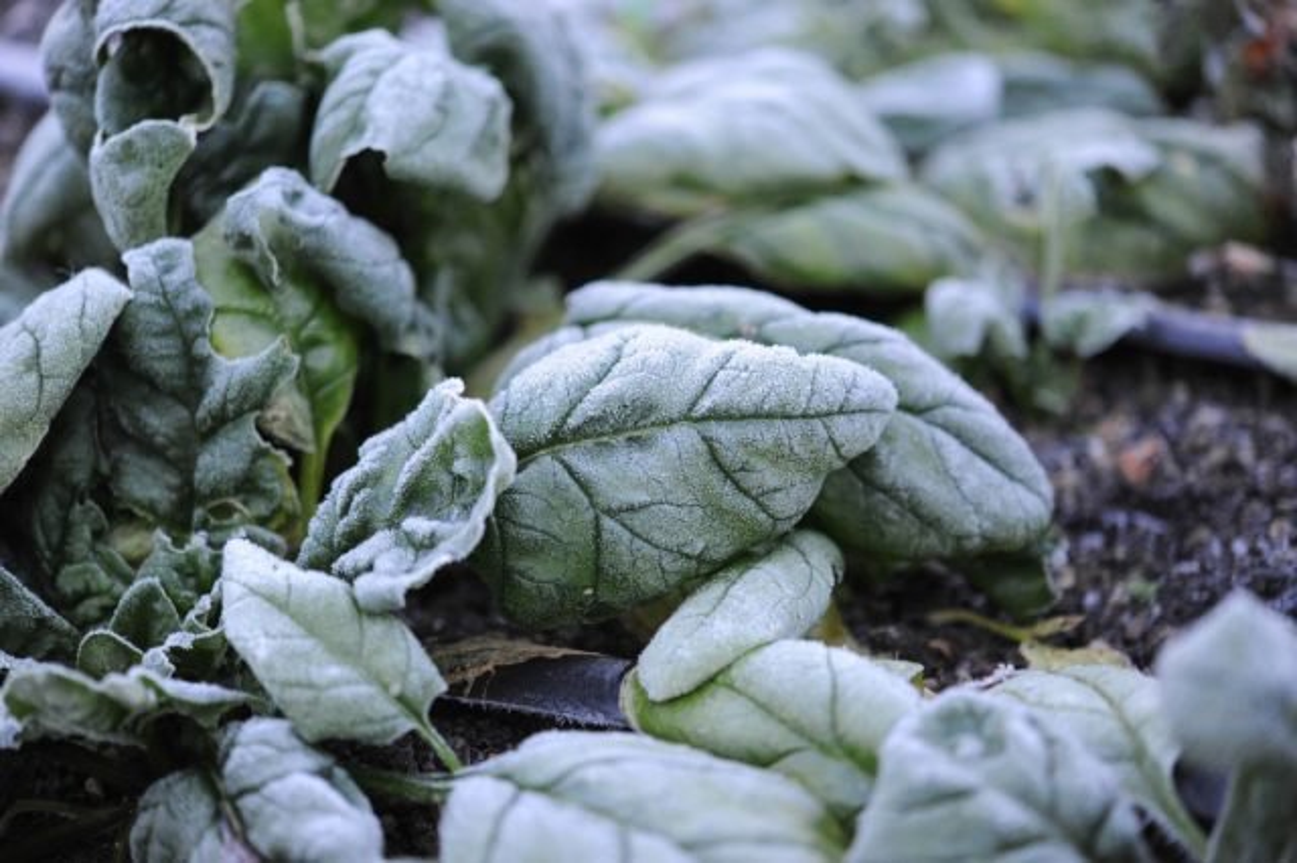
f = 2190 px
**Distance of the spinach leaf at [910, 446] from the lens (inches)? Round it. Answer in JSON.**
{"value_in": 19}

